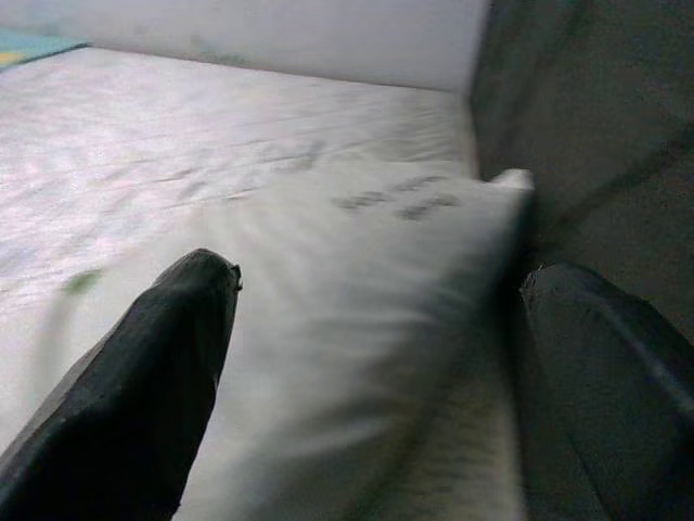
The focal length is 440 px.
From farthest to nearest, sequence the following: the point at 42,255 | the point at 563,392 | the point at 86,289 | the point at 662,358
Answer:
the point at 42,255 > the point at 86,289 > the point at 563,392 > the point at 662,358

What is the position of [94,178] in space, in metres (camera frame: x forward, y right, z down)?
(0.758, -0.436, -0.133)

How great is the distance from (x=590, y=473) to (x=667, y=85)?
0.987 ft

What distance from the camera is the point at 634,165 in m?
0.30

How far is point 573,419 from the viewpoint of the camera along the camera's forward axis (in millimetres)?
84

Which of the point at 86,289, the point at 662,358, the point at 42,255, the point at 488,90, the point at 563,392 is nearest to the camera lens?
the point at 662,358

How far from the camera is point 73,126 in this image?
35.98 inches

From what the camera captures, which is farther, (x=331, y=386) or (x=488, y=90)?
(x=488, y=90)

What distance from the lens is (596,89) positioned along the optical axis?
15.21 inches

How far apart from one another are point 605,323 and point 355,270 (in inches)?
11.48

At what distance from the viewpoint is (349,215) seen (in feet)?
1.37

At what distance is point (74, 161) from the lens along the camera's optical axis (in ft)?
2.62

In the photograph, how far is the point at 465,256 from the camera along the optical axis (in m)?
0.43

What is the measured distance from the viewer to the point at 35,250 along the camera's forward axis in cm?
60.0

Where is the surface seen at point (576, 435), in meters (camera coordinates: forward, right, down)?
(0.083, 0.043, 0.034)

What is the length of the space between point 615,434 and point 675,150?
10.42 inches

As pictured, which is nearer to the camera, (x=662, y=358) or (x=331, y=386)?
(x=662, y=358)

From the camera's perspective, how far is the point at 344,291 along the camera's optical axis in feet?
1.13

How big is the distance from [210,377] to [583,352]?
0.231 feet

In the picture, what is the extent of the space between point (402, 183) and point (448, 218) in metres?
0.07

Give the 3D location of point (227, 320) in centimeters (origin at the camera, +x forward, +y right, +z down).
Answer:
(9.6, -2.6, 1.4)

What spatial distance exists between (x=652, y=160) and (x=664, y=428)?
0.29m
